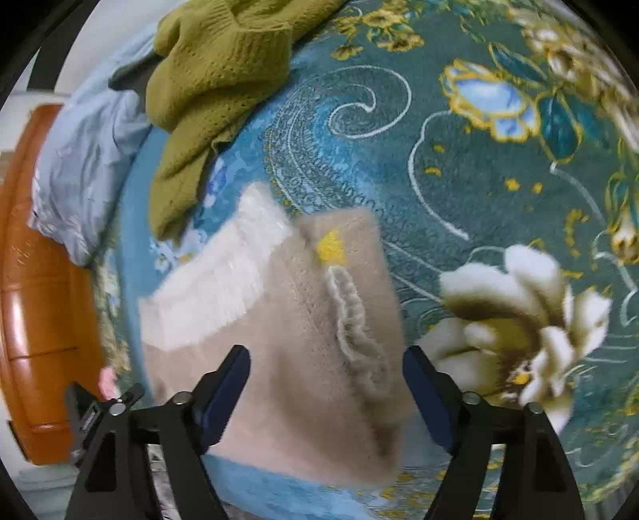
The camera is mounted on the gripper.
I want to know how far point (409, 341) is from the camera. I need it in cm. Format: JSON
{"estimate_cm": 15.5}

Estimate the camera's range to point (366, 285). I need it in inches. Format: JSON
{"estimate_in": 6.2}

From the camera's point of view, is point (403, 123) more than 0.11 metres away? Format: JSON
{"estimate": true}

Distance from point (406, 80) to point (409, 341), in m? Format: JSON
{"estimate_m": 0.201}

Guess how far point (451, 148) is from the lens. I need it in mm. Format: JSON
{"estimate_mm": 132}

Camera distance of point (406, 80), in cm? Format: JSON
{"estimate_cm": 13.9}

